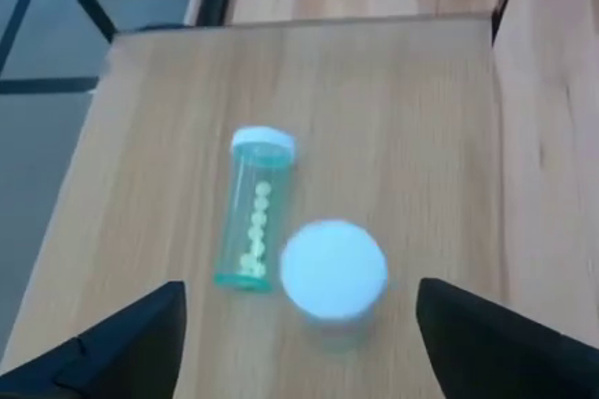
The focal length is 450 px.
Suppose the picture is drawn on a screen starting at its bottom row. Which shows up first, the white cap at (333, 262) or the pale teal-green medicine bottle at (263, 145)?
the white cap
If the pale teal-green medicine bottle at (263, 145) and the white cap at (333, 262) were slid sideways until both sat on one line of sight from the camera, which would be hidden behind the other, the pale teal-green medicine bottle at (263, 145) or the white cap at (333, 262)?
the pale teal-green medicine bottle
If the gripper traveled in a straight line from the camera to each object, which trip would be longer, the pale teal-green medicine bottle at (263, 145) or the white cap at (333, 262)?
the pale teal-green medicine bottle
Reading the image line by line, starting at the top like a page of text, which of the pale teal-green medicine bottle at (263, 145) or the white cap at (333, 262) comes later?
the white cap
